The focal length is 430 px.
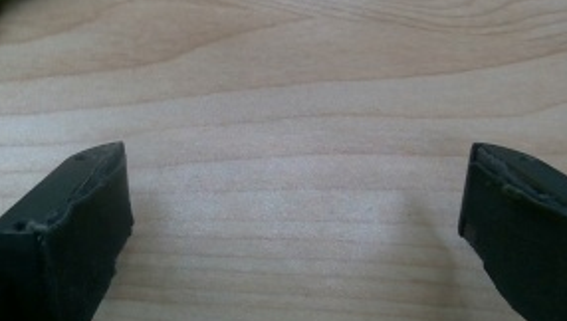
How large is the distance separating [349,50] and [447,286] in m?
0.069

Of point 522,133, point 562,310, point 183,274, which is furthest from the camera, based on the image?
point 522,133

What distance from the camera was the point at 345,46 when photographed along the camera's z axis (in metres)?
0.127

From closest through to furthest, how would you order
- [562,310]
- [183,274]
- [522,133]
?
[562,310] < [183,274] < [522,133]

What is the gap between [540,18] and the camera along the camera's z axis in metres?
0.137

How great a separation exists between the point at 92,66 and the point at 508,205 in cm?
10.7

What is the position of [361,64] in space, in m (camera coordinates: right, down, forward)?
(0.023, -0.028, 0.125)

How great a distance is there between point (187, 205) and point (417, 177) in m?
0.060

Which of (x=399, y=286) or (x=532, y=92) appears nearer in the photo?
(x=399, y=286)

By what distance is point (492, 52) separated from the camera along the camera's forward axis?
0.430 ft

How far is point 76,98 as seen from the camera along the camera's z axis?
0.114m

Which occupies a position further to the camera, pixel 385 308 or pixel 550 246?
pixel 385 308

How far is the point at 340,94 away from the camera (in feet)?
0.398

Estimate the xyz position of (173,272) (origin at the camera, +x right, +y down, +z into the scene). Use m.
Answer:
(-0.026, 0.026, 0.101)

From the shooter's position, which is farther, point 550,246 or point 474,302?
point 474,302

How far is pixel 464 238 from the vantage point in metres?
0.110

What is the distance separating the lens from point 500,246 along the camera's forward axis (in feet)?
0.268

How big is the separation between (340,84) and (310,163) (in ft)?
0.085

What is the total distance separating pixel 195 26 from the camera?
0.125 m

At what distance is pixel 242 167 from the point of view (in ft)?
0.365

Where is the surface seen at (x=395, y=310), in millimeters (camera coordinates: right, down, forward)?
(26, 35, 103)

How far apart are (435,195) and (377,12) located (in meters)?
0.059

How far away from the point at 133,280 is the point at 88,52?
0.215 feet
